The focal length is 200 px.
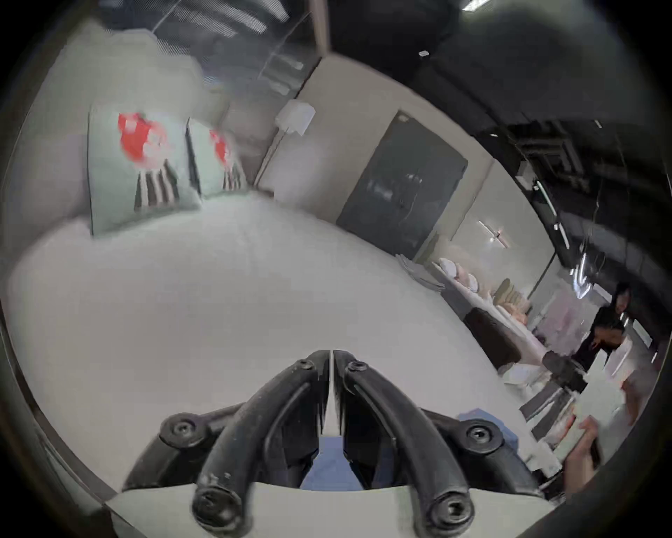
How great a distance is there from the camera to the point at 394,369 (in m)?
0.403

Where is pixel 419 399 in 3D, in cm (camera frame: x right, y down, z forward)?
(17.9, 28.2, 34.4)

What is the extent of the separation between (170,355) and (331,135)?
2.975 meters

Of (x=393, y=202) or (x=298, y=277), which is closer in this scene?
(x=298, y=277)

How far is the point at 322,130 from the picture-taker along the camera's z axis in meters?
2.354

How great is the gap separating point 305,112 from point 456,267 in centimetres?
295.6

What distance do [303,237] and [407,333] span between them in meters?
0.577

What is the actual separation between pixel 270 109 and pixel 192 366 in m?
2.572

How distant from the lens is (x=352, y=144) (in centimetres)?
246.0

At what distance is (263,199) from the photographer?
113.0 centimetres

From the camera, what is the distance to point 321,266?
69.5 cm

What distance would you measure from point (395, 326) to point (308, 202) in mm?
2555

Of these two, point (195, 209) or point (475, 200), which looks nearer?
point (195, 209)

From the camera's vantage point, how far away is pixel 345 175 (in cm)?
264.9

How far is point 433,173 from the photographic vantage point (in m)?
2.641

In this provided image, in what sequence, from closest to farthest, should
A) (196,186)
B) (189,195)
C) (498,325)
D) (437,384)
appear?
(437,384), (189,195), (196,186), (498,325)

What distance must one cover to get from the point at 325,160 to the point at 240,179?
1.943m

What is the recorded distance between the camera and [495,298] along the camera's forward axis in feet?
11.530

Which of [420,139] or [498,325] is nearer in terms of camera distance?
[498,325]

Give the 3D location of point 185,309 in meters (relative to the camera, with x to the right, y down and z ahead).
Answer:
(-0.253, 0.068, 0.268)

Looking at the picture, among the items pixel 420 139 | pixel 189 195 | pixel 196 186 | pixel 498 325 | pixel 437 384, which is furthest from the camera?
pixel 420 139

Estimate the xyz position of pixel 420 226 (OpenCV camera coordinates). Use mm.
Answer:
(1367, -694, 2997)

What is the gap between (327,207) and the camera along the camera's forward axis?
2.830 m
